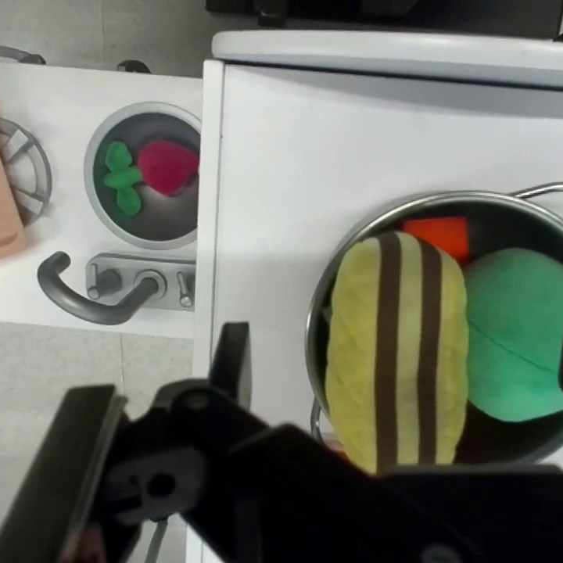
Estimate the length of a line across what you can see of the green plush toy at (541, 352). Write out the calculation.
True span ≈ 6.1 cm
Opposite edges: (538, 253), (543, 417)
Apparent span = √((543 - 538)² + (417 - 253)²) = 164 px
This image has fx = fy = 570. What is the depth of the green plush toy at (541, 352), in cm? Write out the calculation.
Depth = focal length × true span / apparent span = 570 × 6.1 / 164 = 21.2 cm
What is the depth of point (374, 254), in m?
0.200
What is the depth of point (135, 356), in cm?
121.3
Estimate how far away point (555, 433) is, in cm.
23.4
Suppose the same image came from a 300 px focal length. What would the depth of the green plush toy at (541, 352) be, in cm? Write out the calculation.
Depth = focal length × true span / apparent span = 300 × 6.1 / 164 = 11.2 cm
